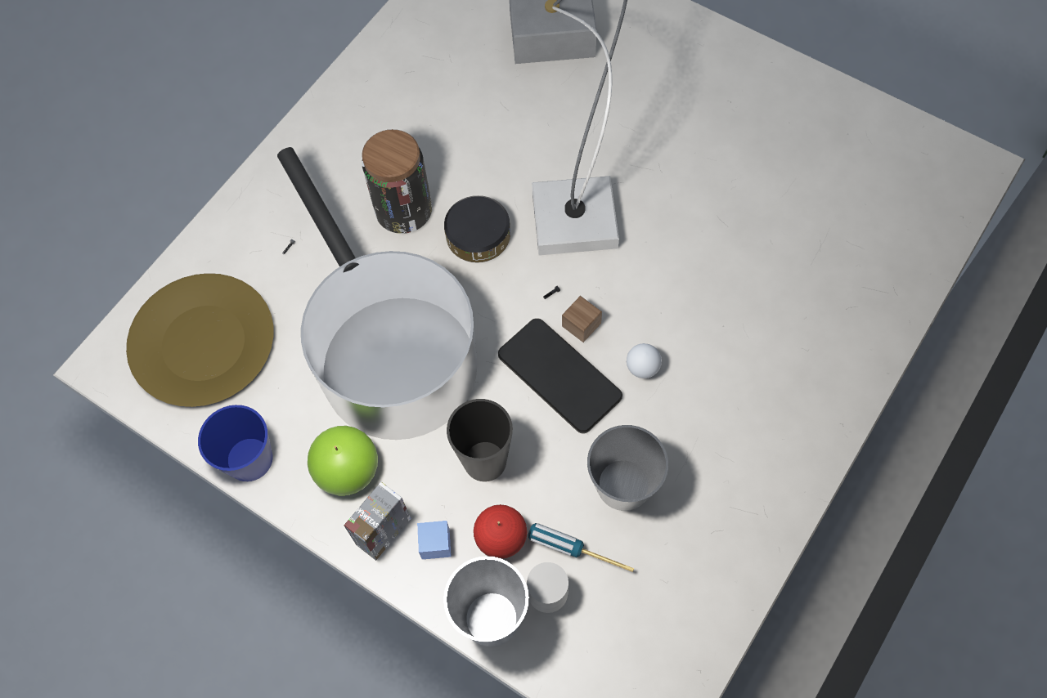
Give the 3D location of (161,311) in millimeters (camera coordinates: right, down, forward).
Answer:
(-460, -47, 1420)

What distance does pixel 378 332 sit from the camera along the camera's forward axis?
140.9 centimetres

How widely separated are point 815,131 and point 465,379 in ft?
2.00

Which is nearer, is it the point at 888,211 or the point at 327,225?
the point at 327,225

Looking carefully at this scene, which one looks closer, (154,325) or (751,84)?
(154,325)

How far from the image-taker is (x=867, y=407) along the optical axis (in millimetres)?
1354

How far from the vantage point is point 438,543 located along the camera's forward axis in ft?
4.14

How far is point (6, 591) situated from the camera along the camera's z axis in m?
2.12

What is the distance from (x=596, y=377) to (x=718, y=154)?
0.37 m

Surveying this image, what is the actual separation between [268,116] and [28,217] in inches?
22.59

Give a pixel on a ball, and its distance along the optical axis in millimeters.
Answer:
(644, 360), 1343 millimeters

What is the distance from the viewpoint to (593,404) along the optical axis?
4.450 ft

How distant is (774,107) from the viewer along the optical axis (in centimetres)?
154.1

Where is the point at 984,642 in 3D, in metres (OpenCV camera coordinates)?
(0.842, 0.536, 2.041)

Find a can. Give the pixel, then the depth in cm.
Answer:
(477, 229), 143.1 cm

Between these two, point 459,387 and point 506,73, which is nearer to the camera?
point 459,387

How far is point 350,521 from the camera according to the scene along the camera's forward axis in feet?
4.01

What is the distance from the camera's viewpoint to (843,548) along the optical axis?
1.07 metres

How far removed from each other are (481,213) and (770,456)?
474 mm
